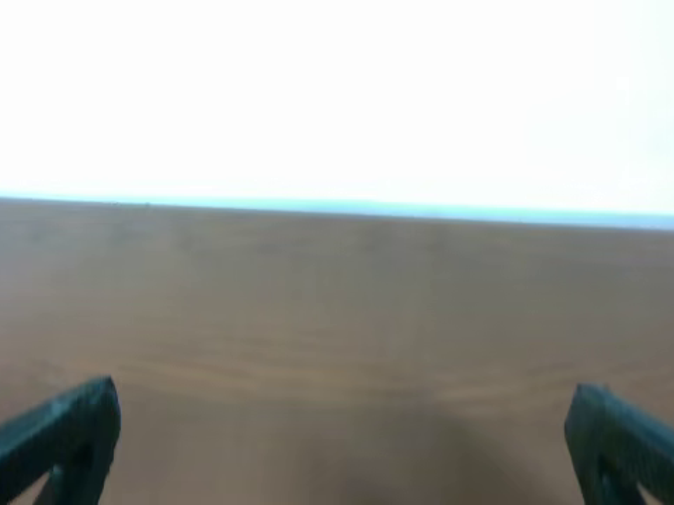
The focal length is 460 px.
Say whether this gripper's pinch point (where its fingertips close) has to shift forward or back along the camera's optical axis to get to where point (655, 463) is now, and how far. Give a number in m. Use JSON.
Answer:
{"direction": "back", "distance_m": 0.026}

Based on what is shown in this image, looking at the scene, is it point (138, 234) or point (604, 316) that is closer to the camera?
point (604, 316)

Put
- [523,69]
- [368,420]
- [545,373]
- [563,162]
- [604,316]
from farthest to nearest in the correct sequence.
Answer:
[563,162] > [523,69] > [604,316] > [545,373] > [368,420]

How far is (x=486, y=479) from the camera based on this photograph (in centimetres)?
32.3

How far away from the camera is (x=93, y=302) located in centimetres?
48.6

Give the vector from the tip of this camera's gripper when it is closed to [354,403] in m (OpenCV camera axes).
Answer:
(0.014, 0.091, 0.285)

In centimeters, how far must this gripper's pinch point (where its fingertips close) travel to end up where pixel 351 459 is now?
26.9

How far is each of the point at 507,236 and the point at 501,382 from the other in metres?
0.269

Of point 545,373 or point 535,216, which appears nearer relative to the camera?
point 545,373

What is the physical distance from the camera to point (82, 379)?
39.6 centimetres

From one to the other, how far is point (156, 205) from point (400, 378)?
46.1cm

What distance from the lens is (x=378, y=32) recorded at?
21.13 inches

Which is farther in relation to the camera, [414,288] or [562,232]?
[562,232]

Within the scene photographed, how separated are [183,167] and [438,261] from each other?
0.378 m

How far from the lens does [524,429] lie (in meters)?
0.359

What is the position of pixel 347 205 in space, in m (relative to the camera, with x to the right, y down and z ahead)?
(0.015, -0.068, 0.659)

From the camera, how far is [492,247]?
589 mm

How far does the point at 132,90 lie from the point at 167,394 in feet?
1.360

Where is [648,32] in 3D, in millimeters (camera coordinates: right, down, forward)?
(358, -253, 514)

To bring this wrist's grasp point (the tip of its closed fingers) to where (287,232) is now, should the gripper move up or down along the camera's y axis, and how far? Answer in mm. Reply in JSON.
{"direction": "up", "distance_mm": 62}

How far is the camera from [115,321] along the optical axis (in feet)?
1.503

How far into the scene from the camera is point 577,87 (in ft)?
1.807

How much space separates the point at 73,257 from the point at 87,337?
161 mm

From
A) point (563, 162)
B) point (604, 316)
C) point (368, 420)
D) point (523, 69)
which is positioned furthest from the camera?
point (563, 162)

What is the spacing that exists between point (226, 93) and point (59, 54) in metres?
0.218

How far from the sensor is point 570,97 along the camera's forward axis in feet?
1.828

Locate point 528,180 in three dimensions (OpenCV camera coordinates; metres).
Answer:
(0.262, -0.099, 0.617)
